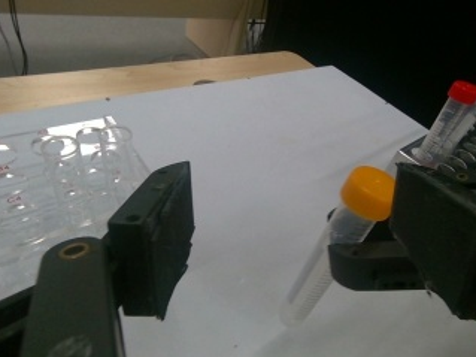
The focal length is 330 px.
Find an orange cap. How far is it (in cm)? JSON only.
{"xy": [367, 185], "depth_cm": 12.6}
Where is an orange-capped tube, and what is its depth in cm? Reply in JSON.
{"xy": [363, 208], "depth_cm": 12.6}
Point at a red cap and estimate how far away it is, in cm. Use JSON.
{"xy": [463, 91], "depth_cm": 25.4}
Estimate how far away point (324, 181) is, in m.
0.34
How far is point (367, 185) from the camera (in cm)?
12.6
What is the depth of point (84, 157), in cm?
18.8
